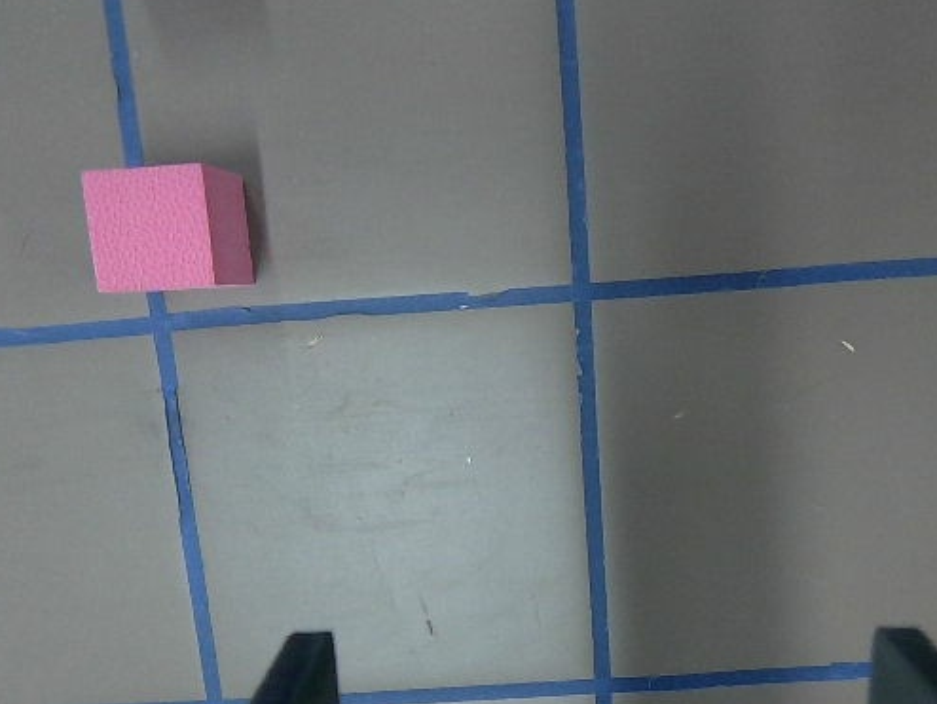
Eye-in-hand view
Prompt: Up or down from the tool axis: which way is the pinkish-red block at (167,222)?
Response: It's up.

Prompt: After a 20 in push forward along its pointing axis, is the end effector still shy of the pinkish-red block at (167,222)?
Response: nope

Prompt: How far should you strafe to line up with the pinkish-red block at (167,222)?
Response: My estimate is 7.9 in left.

